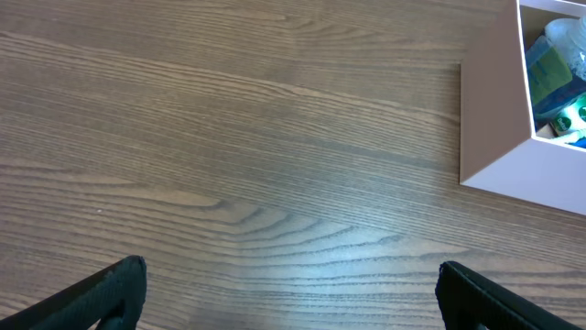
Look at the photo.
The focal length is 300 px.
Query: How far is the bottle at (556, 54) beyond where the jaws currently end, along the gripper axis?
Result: About 233 mm, forward only.
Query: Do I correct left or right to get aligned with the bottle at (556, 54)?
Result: Confirmed: right.
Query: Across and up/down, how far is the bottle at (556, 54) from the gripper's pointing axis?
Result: Move 253 mm right and 44 mm up.
